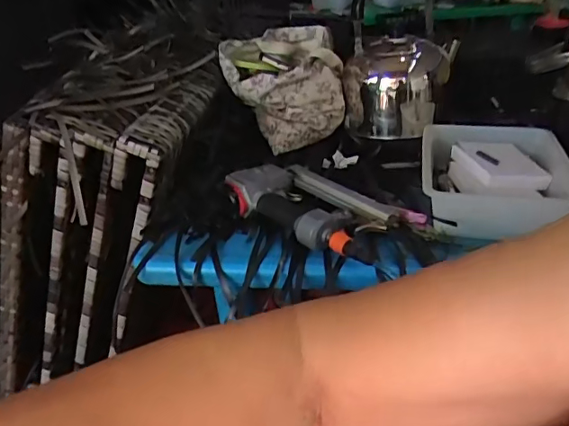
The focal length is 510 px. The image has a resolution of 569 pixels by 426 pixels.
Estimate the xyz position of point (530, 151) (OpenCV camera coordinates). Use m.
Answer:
(0.420, -0.105, 0.871)

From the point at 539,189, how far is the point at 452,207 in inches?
7.99

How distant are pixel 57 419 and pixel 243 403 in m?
0.096

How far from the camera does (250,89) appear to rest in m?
0.919

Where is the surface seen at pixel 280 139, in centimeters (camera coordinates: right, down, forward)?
(-0.7, -13.5, 93.9)

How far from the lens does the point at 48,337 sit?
3.202ft

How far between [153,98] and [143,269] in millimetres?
273

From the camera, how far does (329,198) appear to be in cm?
79.0

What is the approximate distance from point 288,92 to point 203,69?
166 mm

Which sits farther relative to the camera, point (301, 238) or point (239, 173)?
point (239, 173)

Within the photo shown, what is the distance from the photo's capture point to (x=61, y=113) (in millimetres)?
780

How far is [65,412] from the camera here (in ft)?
0.813

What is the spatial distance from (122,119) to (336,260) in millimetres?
379

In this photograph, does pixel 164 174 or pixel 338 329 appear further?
pixel 164 174

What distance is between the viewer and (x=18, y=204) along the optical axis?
33.32 inches

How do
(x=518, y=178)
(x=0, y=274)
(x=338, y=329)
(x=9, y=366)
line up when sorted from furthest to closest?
(x=9, y=366)
(x=0, y=274)
(x=518, y=178)
(x=338, y=329)

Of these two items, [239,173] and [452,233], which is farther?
[239,173]

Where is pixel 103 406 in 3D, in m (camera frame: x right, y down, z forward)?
(-0.090, 0.097, 0.256)

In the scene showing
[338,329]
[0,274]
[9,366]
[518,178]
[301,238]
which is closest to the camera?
[338,329]

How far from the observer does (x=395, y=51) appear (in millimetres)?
901

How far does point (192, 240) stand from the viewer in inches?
30.13

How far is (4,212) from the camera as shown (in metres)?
0.859

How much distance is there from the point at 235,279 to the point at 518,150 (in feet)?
1.745
